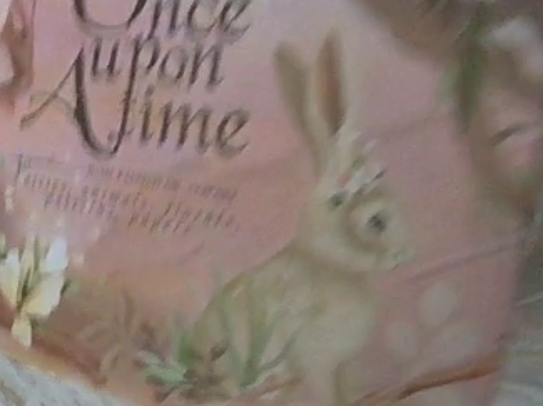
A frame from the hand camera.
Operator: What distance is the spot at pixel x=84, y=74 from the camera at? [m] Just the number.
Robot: 0.175
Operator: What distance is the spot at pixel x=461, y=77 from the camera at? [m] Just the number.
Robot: 0.138
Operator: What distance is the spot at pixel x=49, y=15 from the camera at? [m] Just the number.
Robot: 0.181
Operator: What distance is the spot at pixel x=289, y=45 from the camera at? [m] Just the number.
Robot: 0.152
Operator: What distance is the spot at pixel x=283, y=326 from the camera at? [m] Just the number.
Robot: 0.150
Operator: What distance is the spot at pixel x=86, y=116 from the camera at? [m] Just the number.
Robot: 0.174
